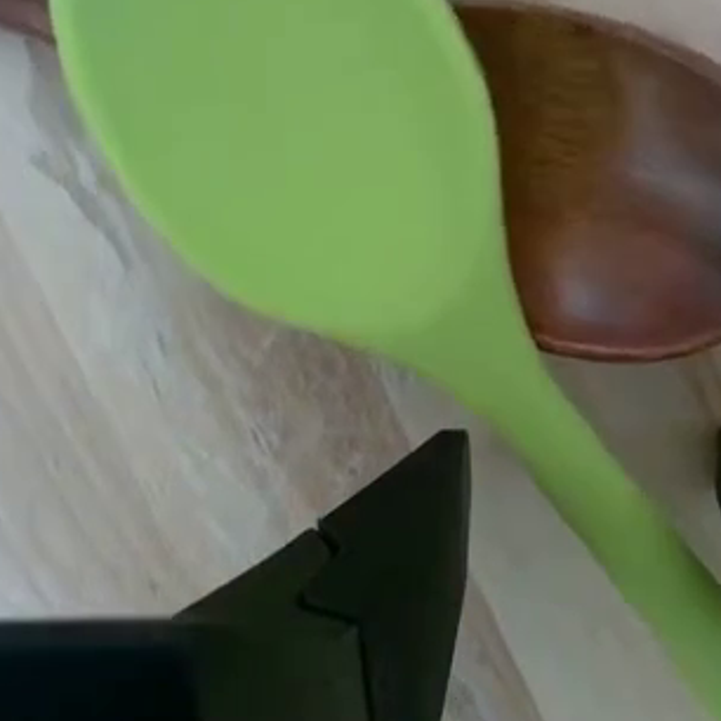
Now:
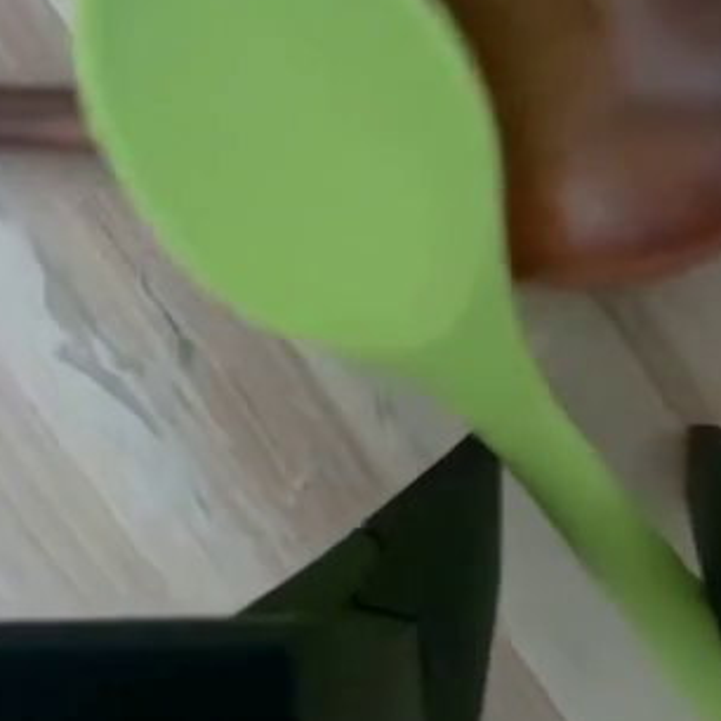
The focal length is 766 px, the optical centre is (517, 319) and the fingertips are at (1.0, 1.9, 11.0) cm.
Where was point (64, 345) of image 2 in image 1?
[43, 152]
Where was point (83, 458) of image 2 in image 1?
[45, 278]
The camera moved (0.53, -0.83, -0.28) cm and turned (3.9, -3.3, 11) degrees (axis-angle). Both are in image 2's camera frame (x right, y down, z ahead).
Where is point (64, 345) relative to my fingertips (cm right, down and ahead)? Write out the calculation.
In image 1: (43, 152)
Lens distortion: small
Without the rotation = (43, 152) rotated by (-3.9, 3.3, -11) degrees = (88, 295)
Shift in y = 295 − 345 = -50 px
Pixels from centre = 295 − 319 = -24 px
Depth = (focal length × move down − pixels from centre × move ahead) / shift = (766 × (-0.83) − (-24) × (-0.28)) / (-50) = (-635.78 − 6.72) / (-50) = -642.5 / (-50) = 12.8 cm
Right of the camera = (x − centre x) × depth / focal length = (64 − 517) × 12.8 / 766 = -7.6 cm
Down from the camera = (y − centre y) × depth / focal length = (345 − 319) × 12.8 / 766 = 0.4 cm
Offset = (right, down, depth) − fingertips = (-7.6, 0.4, 12.8) − (1.0, 1.9, 11.0) = (-8.6, -1.5, 1.8) cm
Is that point where the fingertips would close? no
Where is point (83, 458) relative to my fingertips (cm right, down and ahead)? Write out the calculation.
In image 1: (45, 278)
Lens distortion: small
Without the rotation = (45, 278) rotated by (-3.9, 3.3, -11) degrees = (108, 414)
Shift in y = 414 − 458 = -44 px
Pixels from centre = 414 − 319 = 95 px
Depth = (focal length × move down − pixels from centre × move ahead) / shift = (766 × (-0.83) − 95 × (-0.28)) / (-44) = (-635.78 − (-26.6)) / (-44) = -609.18 / (-44) = 13.8 cm
Right of the camera = (x − centre x) × depth / focal length = (83 − 517) × 13.8 / 766 = -7.8 cm
Down from the camera = (y − centre y) × depth / focal length = (458 − 319) × 13.8 / 766 = 2.5 cm
Offset = (right, down, depth) − fingertips = (-7.8, 2.5, 13.8) − (1.0, 1.9, 11.0) = (-8.8, 0.6, 2.8) cm
Is that point where the fingertips would close? no
